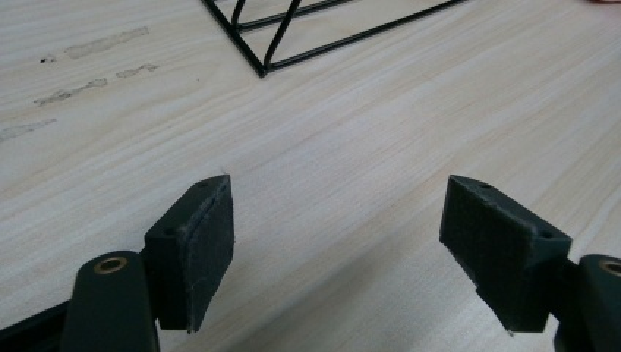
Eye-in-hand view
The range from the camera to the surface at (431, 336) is 0.117 m.
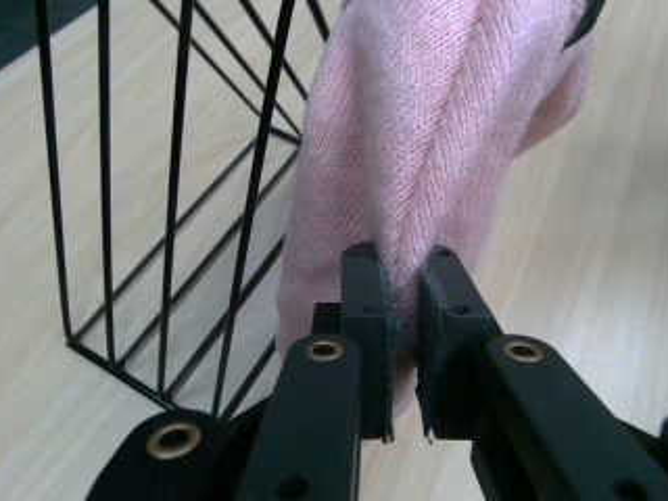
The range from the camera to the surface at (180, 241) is 0.288 m.
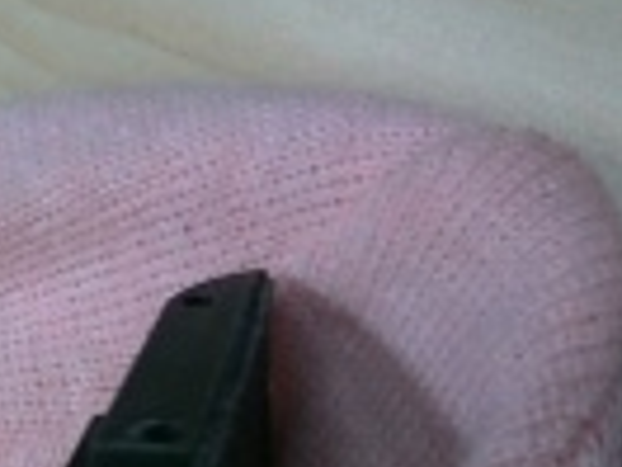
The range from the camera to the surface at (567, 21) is 0.136 m.
